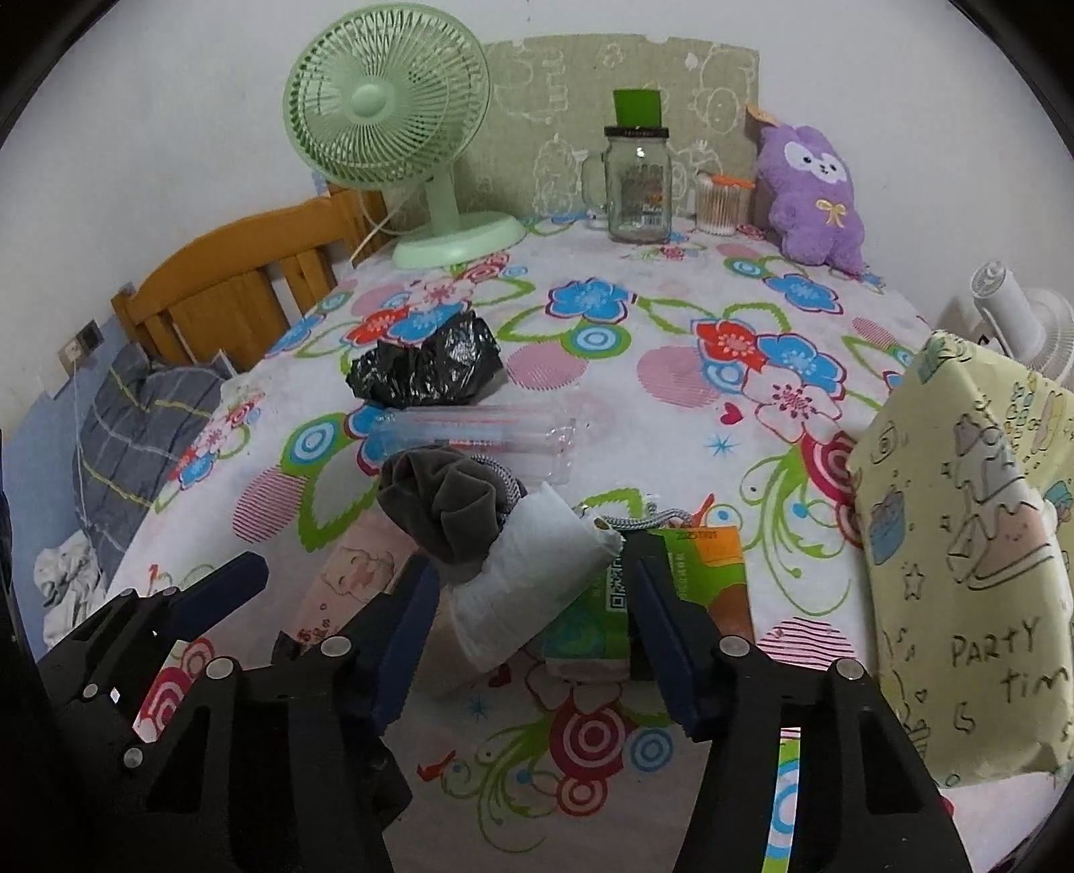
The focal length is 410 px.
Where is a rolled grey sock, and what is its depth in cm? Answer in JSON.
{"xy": [450, 504], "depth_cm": 13.8}
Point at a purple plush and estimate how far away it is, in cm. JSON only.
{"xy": [815, 195], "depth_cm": 32.2}
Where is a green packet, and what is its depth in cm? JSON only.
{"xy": [698, 577], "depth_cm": 13.4}
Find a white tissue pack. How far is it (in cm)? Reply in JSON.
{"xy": [529, 577], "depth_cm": 12.4}
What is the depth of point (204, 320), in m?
0.696
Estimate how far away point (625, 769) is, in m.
0.112
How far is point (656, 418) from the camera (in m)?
0.222
